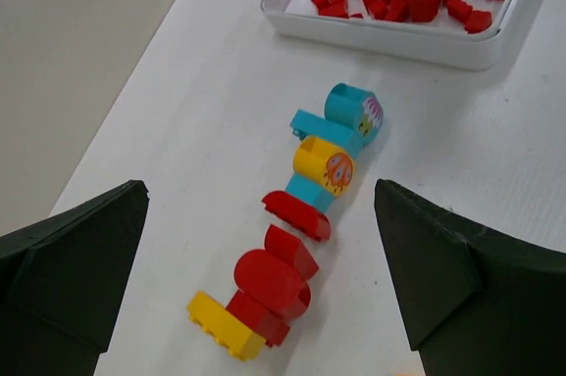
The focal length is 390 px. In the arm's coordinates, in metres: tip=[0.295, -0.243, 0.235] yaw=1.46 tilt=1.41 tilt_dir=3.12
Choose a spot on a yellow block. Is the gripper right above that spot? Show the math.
Yellow block: pixel (244, 344)
Where the gripper would land: (393, 275)
Error right in the image ≈ -0.103 m
Error up in the image ≈ -0.051 m
Image right, in the arm's axes = (cos(yaw), sin(yaw)) = (cos(1.46), sin(1.46)) = (0.111, 0.994)
Image up, in the arm's axes = (-sin(yaw), cos(yaw)) = (-0.994, 0.111)
Move = error right × image right + error up × image up = -0.103 × (0.111, 0.994) + (-0.051) × (-0.994, 0.111) = (0.039, -0.108) m
Goal = tip + move = (0.295, -0.243) + (0.039, -0.108) = (0.334, -0.351) m
Distance to move = √(0.039² + (-0.108)²) = 0.115 m
Lined up (within 0.02 m)? 0.115 ≥ 0.02, so no
